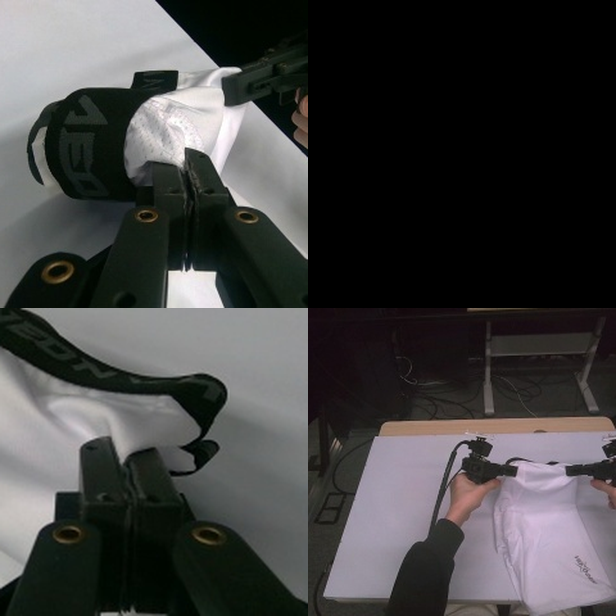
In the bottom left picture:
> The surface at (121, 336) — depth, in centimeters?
around 27.2cm
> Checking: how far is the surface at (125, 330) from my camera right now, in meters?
around 0.274m
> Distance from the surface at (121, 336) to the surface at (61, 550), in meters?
around 0.230m
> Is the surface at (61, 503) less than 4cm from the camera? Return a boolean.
false
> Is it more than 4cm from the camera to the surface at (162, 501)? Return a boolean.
true
